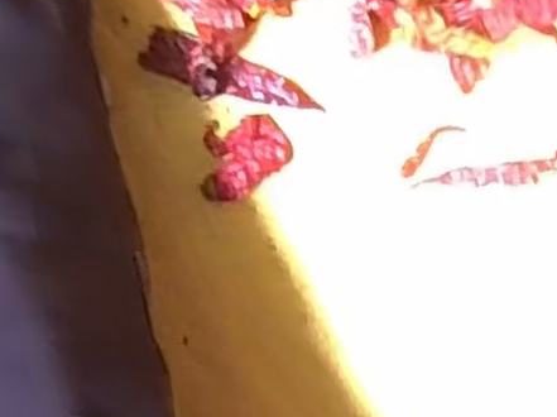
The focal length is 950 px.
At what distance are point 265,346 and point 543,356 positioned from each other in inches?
4.11

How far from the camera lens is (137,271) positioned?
11.55 inches

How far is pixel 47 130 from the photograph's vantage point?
292mm

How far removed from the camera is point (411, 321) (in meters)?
0.347

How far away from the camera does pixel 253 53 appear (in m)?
0.360

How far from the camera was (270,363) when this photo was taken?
351 millimetres

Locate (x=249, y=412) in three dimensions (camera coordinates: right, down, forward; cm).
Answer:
(-1.1, 7.5, 34.8)

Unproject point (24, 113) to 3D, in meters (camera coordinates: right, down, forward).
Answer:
(-0.072, -0.027, 0.291)

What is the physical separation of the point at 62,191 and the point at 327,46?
124 millimetres

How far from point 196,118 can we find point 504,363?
14.6 centimetres

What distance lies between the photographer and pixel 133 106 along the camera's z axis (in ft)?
1.184

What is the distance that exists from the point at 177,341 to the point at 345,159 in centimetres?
9.1

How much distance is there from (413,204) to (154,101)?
10.1 centimetres

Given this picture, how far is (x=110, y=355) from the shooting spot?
0.263 meters

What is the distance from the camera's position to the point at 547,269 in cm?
34.8

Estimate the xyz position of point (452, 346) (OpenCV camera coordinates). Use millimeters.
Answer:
(65, 51, 347)

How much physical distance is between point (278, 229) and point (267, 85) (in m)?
0.052

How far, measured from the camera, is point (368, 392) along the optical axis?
34.6cm
